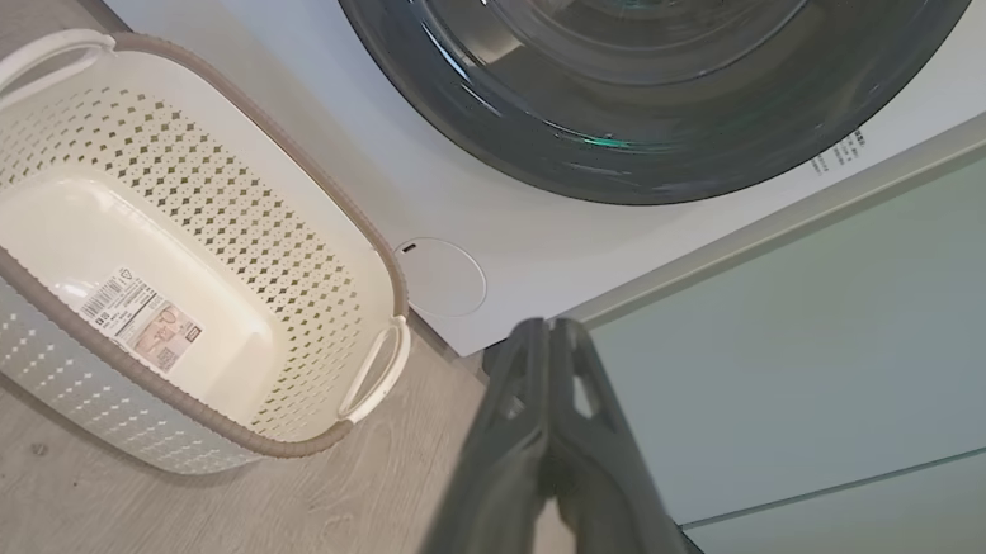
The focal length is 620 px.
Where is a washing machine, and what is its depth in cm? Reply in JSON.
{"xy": [590, 32], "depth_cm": 51.0}
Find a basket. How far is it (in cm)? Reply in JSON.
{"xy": [156, 266], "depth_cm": 52.2}
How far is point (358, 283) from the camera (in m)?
0.558
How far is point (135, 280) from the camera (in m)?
0.502
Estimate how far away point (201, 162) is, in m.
0.517
